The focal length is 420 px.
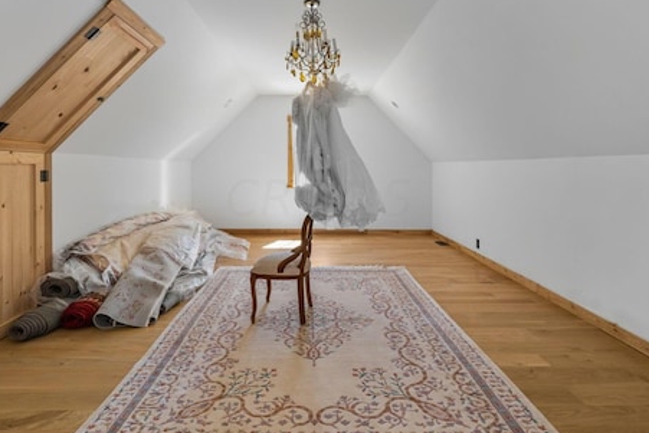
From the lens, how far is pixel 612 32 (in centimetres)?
207

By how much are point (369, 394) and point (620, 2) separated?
220 cm

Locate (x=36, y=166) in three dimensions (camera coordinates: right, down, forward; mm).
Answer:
(-2187, -387, 3139)

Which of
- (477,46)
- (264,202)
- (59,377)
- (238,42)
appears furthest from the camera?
(264,202)

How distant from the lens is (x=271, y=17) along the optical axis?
11.5 feet

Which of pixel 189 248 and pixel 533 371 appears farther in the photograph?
pixel 189 248

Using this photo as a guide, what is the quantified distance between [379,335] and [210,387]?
1164 mm

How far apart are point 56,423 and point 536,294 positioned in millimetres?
3629

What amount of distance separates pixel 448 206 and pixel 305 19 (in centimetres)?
391

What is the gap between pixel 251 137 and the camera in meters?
7.13

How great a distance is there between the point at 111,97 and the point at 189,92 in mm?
1162

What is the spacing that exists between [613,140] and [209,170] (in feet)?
19.4

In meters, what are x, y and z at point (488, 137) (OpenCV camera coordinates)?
(1.69, -0.82, 4.33)

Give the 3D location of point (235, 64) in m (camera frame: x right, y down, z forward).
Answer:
(-1.07, -1.83, 4.92)

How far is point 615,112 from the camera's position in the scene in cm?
250

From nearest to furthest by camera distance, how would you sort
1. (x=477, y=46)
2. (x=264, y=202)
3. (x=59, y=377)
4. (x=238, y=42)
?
1. (x=59, y=377)
2. (x=477, y=46)
3. (x=238, y=42)
4. (x=264, y=202)

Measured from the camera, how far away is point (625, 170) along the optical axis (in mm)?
2785

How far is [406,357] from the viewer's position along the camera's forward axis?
2.55 meters

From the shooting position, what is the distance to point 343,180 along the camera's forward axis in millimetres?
2635

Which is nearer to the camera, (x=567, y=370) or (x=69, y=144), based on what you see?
(x=567, y=370)

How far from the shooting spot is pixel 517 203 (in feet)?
14.0

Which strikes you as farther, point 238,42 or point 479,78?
point 238,42

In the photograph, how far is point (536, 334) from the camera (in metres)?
2.92
